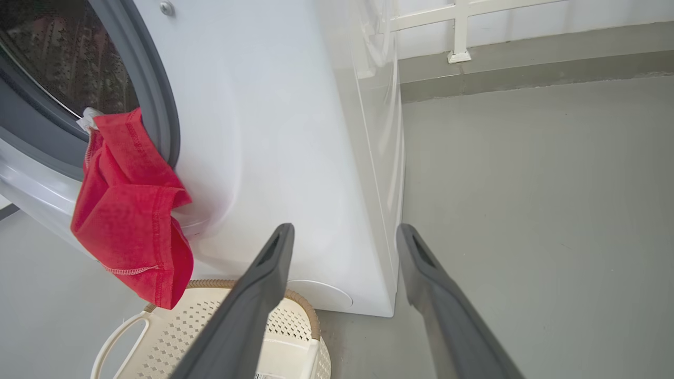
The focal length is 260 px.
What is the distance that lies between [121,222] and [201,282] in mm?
171

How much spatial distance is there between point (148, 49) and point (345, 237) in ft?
0.75

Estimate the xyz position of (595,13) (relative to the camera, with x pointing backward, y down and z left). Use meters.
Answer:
(-0.745, -0.548, -0.819)

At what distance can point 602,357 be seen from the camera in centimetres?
30.2

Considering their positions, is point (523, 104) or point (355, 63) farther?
point (523, 104)

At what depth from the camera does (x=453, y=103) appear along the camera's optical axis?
2.614ft

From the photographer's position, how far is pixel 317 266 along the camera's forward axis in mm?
323

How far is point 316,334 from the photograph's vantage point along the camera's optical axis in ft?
0.93

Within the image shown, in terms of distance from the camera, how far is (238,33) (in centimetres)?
14.4

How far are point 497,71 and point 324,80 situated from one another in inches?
32.16

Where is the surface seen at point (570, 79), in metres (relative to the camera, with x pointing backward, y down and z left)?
(-0.705, -0.311, -0.676)

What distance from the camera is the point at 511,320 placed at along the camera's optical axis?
1.193ft

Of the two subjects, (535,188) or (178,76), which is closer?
(178,76)

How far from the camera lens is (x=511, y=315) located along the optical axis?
0.37 metres

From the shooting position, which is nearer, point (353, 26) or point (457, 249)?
point (353, 26)

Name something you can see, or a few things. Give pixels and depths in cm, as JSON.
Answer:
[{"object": "washing machine", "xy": [263, 132], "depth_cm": 19.0}, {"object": "clothes", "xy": [127, 221], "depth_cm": 25.3}, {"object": "basket", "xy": [174, 327], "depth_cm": 40.1}]

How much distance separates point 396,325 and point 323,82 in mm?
390

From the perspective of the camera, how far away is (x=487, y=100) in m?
0.76
